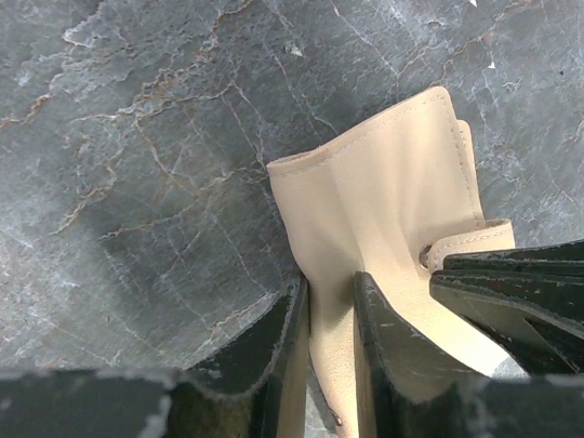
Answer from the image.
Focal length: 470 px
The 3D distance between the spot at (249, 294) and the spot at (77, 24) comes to 8.7 centimeters.
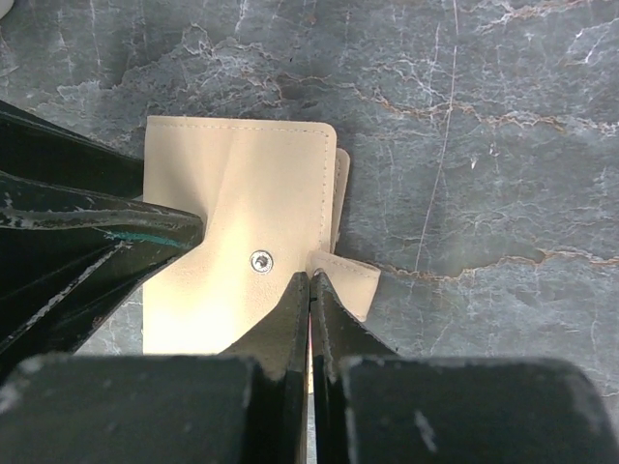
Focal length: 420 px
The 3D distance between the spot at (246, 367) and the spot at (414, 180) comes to 13.2 centimeters.
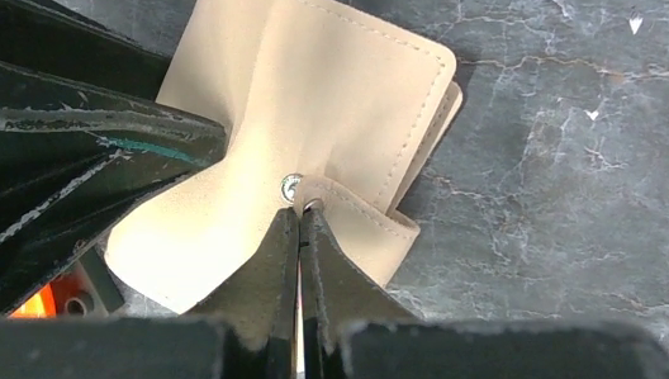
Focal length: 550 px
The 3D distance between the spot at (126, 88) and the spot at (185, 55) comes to 1.9 centimeters.
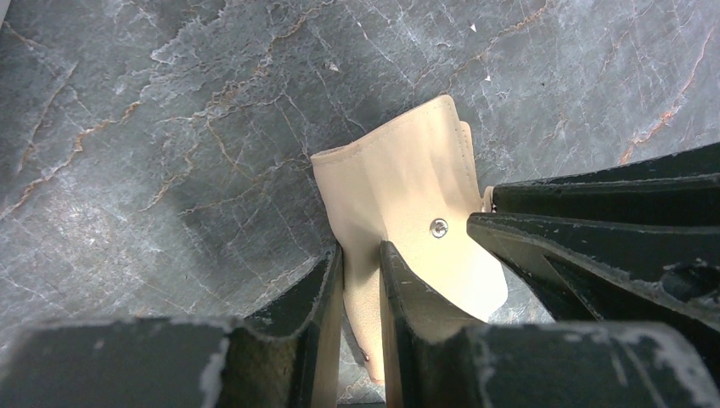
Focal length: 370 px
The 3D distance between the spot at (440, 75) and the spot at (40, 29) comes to 14.0 centimeters.
